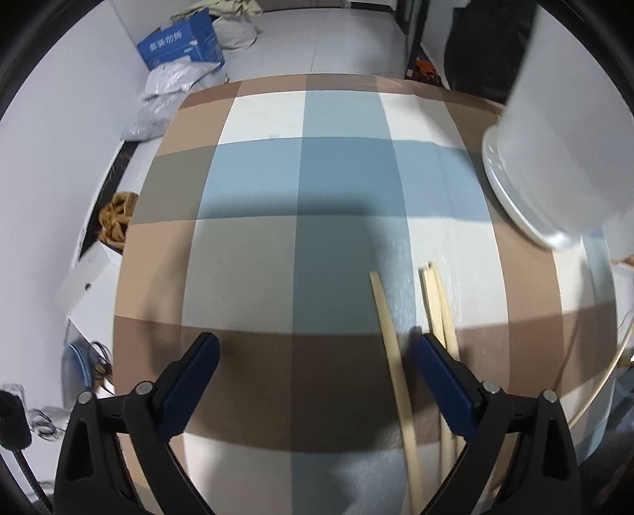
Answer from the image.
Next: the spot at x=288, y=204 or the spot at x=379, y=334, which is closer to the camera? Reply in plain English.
The spot at x=288, y=204 and the spot at x=379, y=334 differ in depth, and the closer of them is the spot at x=379, y=334.

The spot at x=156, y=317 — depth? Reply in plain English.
The camera is separated from the spot at x=156, y=317 by 11.5 centimeters.

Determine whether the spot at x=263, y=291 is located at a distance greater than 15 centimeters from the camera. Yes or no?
No.

